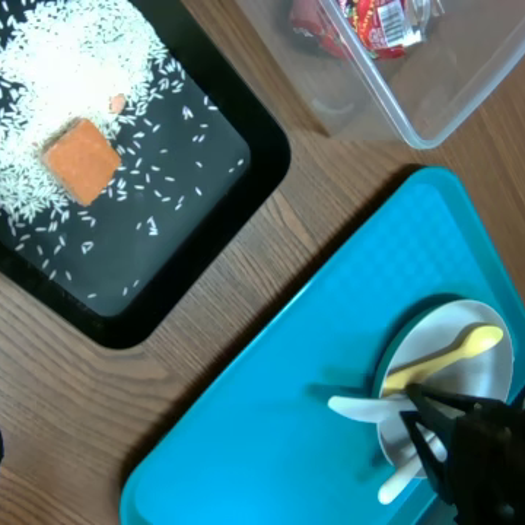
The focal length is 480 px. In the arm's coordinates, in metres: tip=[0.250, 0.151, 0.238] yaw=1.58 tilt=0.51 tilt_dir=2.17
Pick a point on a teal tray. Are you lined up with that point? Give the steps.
Teal tray: at (260, 460)
Going straight down, the gripper lands at: (69, 253)
Gap right in the picture ≈ 0.149 m
Gap up in the picture ≈ -0.190 m
Picture right, in the arm's axes = (cos(yaw), sin(yaw)) = (cos(1.58), sin(1.58)) = (-0.009, 1.000)
Picture up, in the arm's axes = (-sin(yaw), cos(yaw)) = (-1.000, -0.009)
Move = gap right * picture right + gap up * picture up = 0.149 * (-0.009, 1.000) + (-0.190) * (-1.000, -0.009) = (0.189, 0.151) m
New position = tip + move = (0.250, 0.151) + (0.189, 0.151) = (0.439, 0.302) m
Length of the move = sqrt(0.189^2 + 0.151^2) = 0.242 m
Lined up (within 0.02 m)? 0.242 >= 0.02, so no
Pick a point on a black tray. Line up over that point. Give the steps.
Black tray: at (247, 158)
Going straight down, the gripper lands at: (69, 253)
Gap right in the picture ≈ 0.130 m
Gap up in the picture ≈ 0.065 m
Picture right, in the arm's axes = (cos(yaw), sin(yaw)) = (cos(1.58), sin(1.58)) = (-0.009, 1.000)
Picture up, in the arm's axes = (-sin(yaw), cos(yaw)) = (-1.000, -0.009)
Move = gap right * picture right + gap up * picture up = 0.130 * (-0.009, 1.000) + 0.065 * (-1.000, -0.009) = (-0.066, 0.129) m
New position = tip + move = (0.250, 0.151) + (-0.066, 0.129) = (0.184, 0.280) m
Length of the move = sqrt((-0.066)^2 + 0.129^2) = 0.145 m
Lined up before moving (within 0.02 m)? 0.145 >= 0.02, so no
